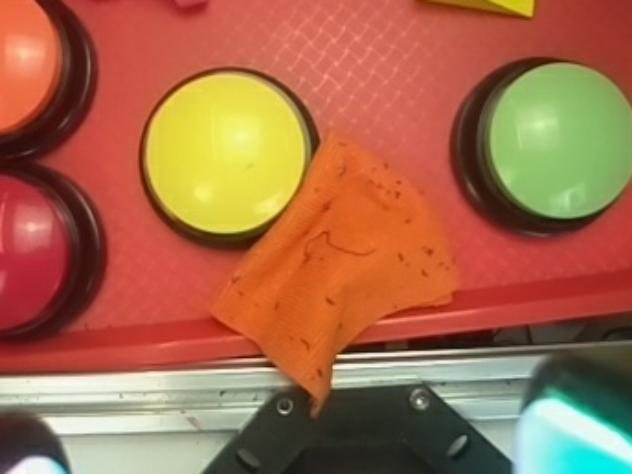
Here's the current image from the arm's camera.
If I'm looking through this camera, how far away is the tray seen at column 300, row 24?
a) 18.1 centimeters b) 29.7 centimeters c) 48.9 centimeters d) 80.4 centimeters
b
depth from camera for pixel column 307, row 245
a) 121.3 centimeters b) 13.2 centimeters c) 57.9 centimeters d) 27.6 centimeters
d
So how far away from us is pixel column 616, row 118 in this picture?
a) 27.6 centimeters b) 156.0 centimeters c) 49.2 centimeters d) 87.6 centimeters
a
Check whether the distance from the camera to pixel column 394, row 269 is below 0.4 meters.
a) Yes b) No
a
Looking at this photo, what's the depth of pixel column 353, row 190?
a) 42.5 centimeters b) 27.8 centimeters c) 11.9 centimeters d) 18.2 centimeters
b
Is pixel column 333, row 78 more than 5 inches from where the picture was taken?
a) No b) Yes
b
